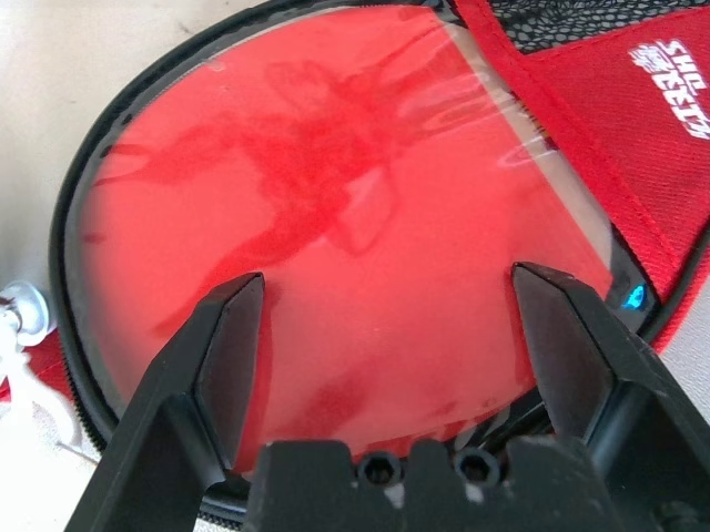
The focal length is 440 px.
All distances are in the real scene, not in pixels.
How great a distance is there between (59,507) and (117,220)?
0.277 feet

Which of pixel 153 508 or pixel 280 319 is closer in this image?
pixel 153 508

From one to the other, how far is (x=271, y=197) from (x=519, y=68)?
8.8 centimetres

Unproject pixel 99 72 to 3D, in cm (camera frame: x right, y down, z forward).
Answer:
(-10.4, -8.0, 17.6)

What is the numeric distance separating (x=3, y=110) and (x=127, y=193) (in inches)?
2.95

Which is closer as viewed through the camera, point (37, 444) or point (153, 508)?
point (153, 508)

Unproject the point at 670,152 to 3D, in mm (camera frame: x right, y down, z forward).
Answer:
(84, -31, 116)

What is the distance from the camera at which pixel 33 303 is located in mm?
136

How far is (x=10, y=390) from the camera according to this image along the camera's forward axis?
0.435 ft

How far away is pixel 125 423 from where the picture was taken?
7.1 cm

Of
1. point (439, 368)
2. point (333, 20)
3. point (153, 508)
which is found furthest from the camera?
point (333, 20)

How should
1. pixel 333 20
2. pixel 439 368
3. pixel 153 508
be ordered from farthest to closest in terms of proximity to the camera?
pixel 333 20
pixel 439 368
pixel 153 508

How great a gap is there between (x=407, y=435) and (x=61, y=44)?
0.205 m

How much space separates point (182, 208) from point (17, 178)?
7.2 cm

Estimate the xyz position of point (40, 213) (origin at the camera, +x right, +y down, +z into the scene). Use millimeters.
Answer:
(-113, -20, 155)

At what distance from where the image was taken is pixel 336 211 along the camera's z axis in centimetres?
13.4

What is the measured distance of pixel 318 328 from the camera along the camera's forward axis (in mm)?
121

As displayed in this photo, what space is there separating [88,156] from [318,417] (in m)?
0.120

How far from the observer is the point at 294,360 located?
118 mm

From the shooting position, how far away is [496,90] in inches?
5.67

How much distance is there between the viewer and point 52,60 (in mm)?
178

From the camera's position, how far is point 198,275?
0.130 metres

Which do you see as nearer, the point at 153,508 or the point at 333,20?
the point at 153,508
